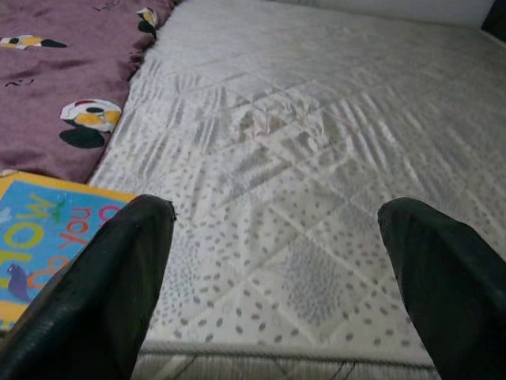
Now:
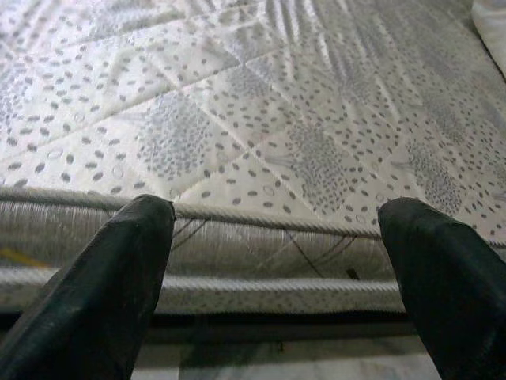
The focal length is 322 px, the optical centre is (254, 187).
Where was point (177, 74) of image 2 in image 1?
[299, 220]
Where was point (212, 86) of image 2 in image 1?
[329, 228]
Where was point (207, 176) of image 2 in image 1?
[346, 318]
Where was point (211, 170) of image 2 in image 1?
[348, 312]
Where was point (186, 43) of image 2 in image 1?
[300, 190]
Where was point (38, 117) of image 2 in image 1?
[209, 276]
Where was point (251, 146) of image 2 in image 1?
[376, 282]
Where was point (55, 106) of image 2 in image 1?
[219, 264]
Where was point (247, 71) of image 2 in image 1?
[353, 208]
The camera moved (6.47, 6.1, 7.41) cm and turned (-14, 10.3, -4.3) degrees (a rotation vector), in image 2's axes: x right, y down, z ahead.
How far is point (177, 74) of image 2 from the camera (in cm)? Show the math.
Match in image 1: (299, 220)
Lens distortion: small
With the camera's turn undone = (299, 220) rotated by (14, -10.3, 4.3) degrees = (241, 142)
Shift in y = 142 − 74 = 68 px
Pixels from centre = 142 − 187 = -45 px
Depth = (focal length × move down − pixels from centre × move ahead) / shift = (322 × 6.1 − (-45) × 7.41) / 68 = (1964.2 − (-333.45)) / 68 = 2297.65 / 68 = 33.8 cm
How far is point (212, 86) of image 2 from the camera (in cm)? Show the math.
Match in image 1: (329, 228)
Lens distortion: small
With the camera's turn undone = (329, 228) rotated by (14, -10.3, 4.3) degrees = (269, 152)
Shift in y = 152 − 86 = 66 px
Pixels from centre = 152 − 187 = -35 px
Depth = (focal length × move down − pixels from centre × move ahead) / shift = (322 × 6.1 − (-35) × 7.41) / 66 = (1964.2 − (-259.35)) / 66 = 2223.55 / 66 = 33.7 cm
